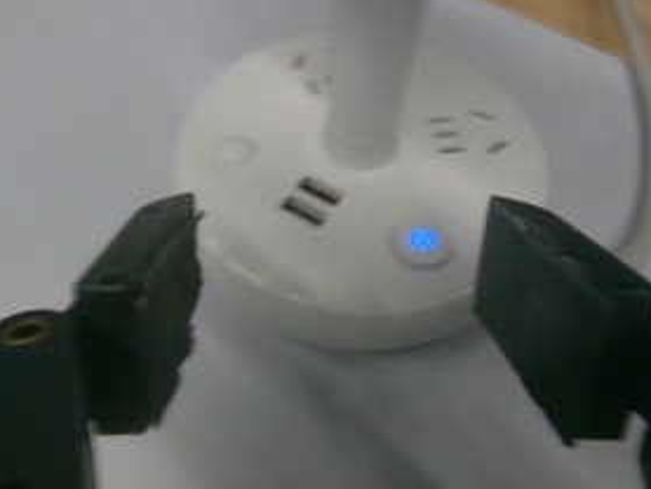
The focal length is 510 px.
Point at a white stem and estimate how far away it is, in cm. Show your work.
Location: (379, 31)
Edge pixels: (333, 30), (415, 49)
Size in pixels = sqrt((415 - 333)^2 + (49 - 30)^2) = 84 px
Physical size: about 2.1 cm
Depth = focal length * physical size / size in pixels = 510 * 2.1 / 84 = 12.8 cm
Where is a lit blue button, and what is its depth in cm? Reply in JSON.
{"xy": [421, 240], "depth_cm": 13.9}
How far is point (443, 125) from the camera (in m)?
0.164
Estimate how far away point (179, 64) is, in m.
0.227
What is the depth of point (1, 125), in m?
0.206
